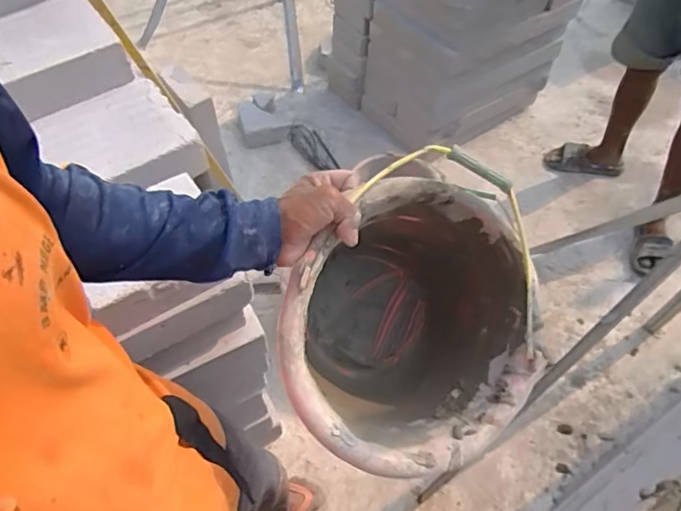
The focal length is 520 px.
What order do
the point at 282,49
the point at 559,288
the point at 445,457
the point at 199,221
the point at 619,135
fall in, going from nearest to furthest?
1. the point at 199,221
2. the point at 445,457
3. the point at 559,288
4. the point at 619,135
5. the point at 282,49

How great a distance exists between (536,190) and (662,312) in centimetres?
62.5

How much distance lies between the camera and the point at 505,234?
0.566 m

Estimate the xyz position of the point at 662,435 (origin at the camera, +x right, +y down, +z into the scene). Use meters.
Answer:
(0.876, 0.490, 1.430)

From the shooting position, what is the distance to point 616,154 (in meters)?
1.934

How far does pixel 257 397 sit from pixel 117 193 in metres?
0.730

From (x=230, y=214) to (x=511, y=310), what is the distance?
32.6 cm

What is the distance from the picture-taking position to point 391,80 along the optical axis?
6.449 feet

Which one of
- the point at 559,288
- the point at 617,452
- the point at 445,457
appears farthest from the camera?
the point at 559,288

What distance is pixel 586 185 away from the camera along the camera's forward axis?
195.3 cm

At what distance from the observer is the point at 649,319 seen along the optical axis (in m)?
1.645

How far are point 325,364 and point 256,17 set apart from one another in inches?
97.08

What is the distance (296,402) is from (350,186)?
0.702 ft

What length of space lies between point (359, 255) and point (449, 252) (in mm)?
125

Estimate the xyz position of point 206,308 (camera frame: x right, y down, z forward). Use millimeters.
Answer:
(-198, 78, 769)

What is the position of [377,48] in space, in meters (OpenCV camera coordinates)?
(0.136, -0.769, 1.941)

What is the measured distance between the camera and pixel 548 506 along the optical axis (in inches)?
51.79

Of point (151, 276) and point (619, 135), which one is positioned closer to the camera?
point (151, 276)

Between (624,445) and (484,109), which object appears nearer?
(624,445)

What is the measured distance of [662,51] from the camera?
58.04 inches

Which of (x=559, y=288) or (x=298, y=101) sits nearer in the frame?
(x=559, y=288)

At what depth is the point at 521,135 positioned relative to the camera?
2.147 meters

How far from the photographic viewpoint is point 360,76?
209.4 cm
